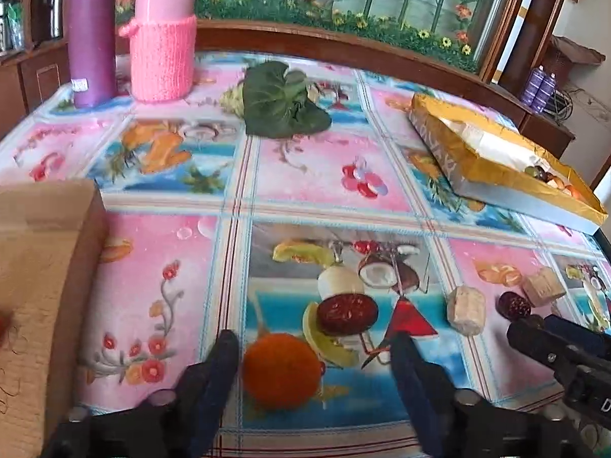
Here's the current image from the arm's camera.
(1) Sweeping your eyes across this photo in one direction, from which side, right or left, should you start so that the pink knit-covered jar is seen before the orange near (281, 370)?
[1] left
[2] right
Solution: [1]
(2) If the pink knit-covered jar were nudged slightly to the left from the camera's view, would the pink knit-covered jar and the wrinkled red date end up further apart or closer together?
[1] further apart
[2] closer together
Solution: [1]
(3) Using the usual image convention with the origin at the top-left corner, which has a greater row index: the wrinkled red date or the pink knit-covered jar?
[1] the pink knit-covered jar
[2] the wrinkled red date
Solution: [2]
